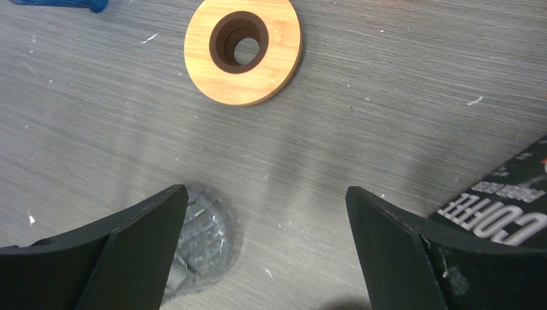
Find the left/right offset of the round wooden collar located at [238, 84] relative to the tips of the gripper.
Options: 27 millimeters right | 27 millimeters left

27 millimeters left

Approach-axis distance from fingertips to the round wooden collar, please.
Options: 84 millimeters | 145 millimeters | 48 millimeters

145 millimeters

